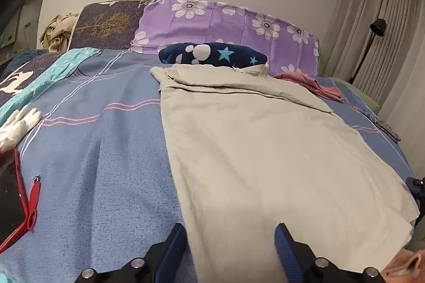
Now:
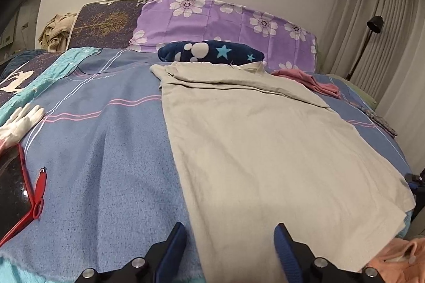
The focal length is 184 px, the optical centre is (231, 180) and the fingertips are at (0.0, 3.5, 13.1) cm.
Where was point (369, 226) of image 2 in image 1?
[374, 239]
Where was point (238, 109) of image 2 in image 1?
[240, 115]
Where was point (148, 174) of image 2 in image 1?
[144, 187]
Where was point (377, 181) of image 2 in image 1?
[382, 189]
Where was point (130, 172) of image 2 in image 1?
[125, 185]
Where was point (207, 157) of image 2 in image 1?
[207, 168]
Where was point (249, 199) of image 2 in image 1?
[251, 212]
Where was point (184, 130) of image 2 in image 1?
[183, 139]
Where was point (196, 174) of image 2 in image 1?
[195, 189]
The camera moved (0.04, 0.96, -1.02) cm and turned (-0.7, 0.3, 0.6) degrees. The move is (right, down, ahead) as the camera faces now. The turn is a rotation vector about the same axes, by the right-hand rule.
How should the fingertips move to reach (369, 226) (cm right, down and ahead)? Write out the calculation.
In image 1: (374, 239)
Lens distortion: too large to triangulate
Estimated depth ~ 14.4 cm
Right of the camera ~ 14.1 cm
Down from the camera ~ 4.7 cm
Offset = (right, down, depth) - fingertips = (14.1, 4.7, 14.4) - (0.0, 3.5, 13.1) = (14.1, 1.2, 1.3) cm
Is that point where the fingertips would close? no
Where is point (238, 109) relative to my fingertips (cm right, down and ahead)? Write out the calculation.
In image 1: (240, 115)
Lens distortion: small
Corrected for the turn = (240, 115) rotated by (0.7, -0.3, -0.6) degrees = (238, 112)
Shift in y = 112 - 109 = 3 px, too small to triangulate
Estimated depth ~ 25.1 cm
Right of the camera ~ 1.1 cm
Down from the camera ~ -10.3 cm
Offset = (right, down, depth) - fingertips = (1.1, -10.3, 25.1) - (0.0, 3.5, 13.1) = (1.1, -13.8, 12.0) cm
Is that point where the fingertips would close? no
